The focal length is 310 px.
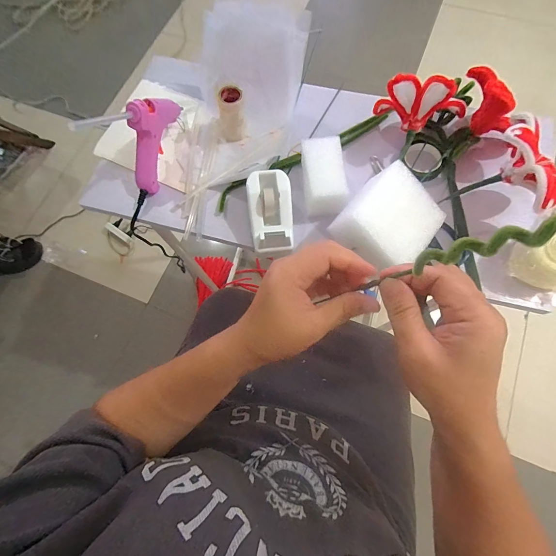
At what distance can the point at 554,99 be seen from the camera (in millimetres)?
1264

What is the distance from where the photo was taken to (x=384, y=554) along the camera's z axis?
0.220 meters

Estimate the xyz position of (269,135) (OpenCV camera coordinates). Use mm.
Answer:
(-13, -205, 442)

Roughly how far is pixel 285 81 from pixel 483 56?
4.722 ft

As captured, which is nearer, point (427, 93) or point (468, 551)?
point (468, 551)

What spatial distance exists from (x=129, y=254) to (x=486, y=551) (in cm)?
117.7

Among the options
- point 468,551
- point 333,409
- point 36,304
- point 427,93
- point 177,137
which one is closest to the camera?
point 468,551

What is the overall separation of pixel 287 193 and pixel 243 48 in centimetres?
19.0

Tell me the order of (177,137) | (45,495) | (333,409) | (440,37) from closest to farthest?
1. (45,495)
2. (177,137)
3. (333,409)
4. (440,37)

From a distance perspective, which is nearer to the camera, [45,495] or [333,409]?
[45,495]

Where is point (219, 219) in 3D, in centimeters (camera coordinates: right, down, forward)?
(-7.8, -7.9, 41.1)

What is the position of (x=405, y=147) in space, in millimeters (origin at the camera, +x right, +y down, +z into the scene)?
(163, -166, 391)

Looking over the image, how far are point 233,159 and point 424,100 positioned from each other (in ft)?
0.829

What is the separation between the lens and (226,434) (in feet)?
1.107

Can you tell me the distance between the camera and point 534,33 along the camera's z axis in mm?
1392

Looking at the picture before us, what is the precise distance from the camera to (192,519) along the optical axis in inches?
8.11

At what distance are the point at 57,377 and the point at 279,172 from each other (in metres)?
1.215

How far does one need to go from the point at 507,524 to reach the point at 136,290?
46.90 inches

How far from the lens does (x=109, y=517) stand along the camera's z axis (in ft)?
0.670

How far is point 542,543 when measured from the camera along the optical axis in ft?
0.736

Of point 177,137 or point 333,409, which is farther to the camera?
point 333,409

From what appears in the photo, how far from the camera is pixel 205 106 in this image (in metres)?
0.439

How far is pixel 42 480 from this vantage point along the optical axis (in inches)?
8.68
